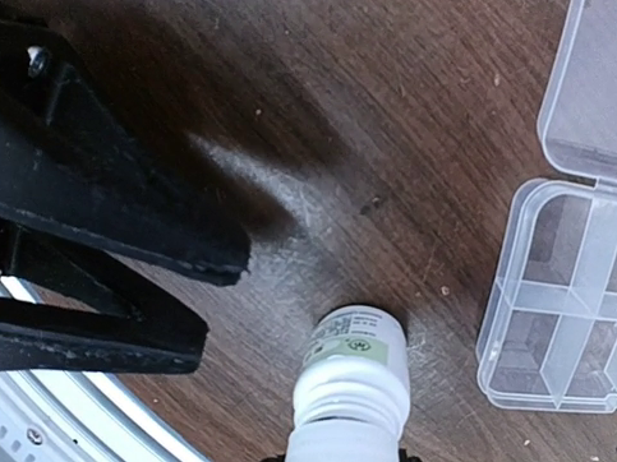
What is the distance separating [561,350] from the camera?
0.359 ft

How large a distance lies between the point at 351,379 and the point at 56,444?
0.582ft

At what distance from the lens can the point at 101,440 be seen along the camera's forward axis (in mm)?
169

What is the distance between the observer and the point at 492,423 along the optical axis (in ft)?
0.43

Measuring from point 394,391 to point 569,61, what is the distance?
0.317ft

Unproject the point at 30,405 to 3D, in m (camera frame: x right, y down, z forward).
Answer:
(-0.139, 0.084, 0.172)

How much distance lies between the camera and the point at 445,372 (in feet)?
0.42

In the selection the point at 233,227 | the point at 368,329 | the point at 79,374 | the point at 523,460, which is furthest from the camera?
the point at 79,374

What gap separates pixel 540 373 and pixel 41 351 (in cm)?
13.4

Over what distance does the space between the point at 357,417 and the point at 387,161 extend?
6.5cm

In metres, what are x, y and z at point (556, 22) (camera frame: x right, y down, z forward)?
(0.065, -0.057, 0.093)

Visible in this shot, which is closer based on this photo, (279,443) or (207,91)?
(207,91)

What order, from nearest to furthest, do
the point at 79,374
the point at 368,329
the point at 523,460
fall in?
the point at 368,329 → the point at 523,460 → the point at 79,374

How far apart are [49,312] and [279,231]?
67 millimetres

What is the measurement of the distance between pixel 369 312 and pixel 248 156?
55 millimetres

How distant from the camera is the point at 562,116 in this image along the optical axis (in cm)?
10.0

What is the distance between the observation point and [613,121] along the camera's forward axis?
97 millimetres

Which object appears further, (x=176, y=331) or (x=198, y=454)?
(x=198, y=454)

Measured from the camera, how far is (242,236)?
0.09 metres

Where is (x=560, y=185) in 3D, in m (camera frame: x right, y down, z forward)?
(0.061, -0.011, 0.093)

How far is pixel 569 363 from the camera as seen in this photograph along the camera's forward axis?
0.10m

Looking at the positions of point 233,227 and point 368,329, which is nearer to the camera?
point 233,227

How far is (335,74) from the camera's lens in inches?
4.29
